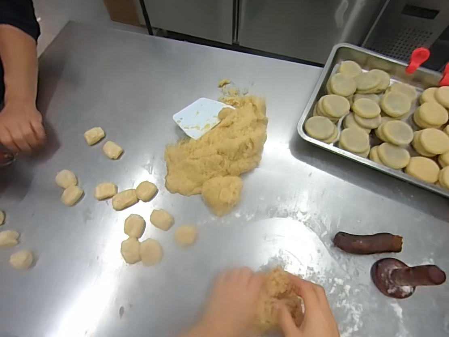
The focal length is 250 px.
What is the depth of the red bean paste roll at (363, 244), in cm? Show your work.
Endpoints: (333, 242), (402, 243)
Physical span ≈ 13.7 cm
Span in the image = √((402 - 333)² + (243 - 242)²) = 69 px
Distance from the camera = focal length · physical span / span in the image = 250 · 13.7 / 69 = 49.6 cm
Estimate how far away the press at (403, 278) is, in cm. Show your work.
Endpoints: (370, 269), (444, 281)
Physical span ≈ 12.6 cm
Span in the image = √((444 - 370)² + (281 - 269)²) = 75 px
Distance from the camera = focal length · physical span / span in the image = 250 · 12.6 / 75 = 42.0 cm
